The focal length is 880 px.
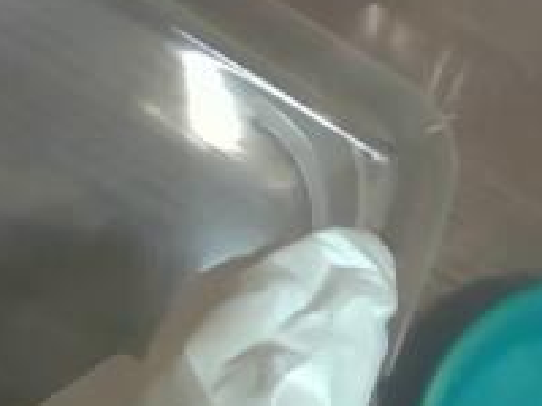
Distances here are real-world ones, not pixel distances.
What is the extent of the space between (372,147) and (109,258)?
2.76 inches

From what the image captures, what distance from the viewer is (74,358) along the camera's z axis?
191 mm

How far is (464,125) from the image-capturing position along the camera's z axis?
23.2 centimetres

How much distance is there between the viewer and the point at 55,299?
19.2 cm

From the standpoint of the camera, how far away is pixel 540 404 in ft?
0.742

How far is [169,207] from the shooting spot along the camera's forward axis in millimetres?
202

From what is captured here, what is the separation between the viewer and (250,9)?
0.214 metres

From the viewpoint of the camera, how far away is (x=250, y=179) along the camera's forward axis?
0.209 meters

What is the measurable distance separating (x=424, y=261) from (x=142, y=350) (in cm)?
7.4

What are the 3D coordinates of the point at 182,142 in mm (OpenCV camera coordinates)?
(-21, -14, 205)

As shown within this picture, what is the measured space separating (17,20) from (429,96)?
104 mm

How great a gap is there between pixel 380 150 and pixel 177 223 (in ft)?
0.179

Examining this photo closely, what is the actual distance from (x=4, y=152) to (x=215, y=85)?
0.052 metres

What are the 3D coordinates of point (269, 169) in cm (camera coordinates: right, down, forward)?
(-0.1, -0.8, 21.1)

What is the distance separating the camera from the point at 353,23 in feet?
0.732

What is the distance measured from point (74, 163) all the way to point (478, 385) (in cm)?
11.2

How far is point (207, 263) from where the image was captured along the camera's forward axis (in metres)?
0.203

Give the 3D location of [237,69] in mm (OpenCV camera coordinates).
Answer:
(-9, -32, 211)
